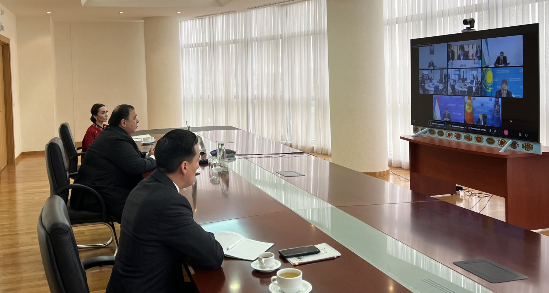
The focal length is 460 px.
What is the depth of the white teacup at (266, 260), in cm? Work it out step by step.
Opposite edges: (257, 259), (274, 259)
Actual span across the view ≈ 6.2 cm
Span in pixels = 274 − 257 = 17 px
Distance from the camera = focal length × actual span ÷ span in pixels = 460 × 6.2 ÷ 17 = 167.8 cm
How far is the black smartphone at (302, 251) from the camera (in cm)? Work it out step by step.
Opposite edges: (279, 254), (318, 248)
Actual span across the view ≈ 15.5 cm
Span in pixels = √((318 − 279)² + (254 − 248)²) = 39 px
Distance from the camera = focal length × actual span ÷ span in pixels = 460 × 15.5 ÷ 39 = 182.8 cm
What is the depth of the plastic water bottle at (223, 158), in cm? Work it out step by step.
Opposite edges: (219, 143), (225, 171)
Actual span across the view ≈ 21.9 cm
Span in pixels = √((225 − 219)² + (171 − 143)²) = 29 px
Distance from the camera = focal length × actual span ÷ span in pixels = 460 × 21.9 ÷ 29 = 347.4 cm
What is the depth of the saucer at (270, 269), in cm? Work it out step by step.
Opposite edges: (251, 266), (281, 265)
Actual span across the view ≈ 11.1 cm
Span in pixels = √((281 − 251)² + (266 − 265)²) = 30 px
Distance from the camera = focal length × actual span ÷ span in pixels = 460 × 11.1 ÷ 30 = 170.2 cm
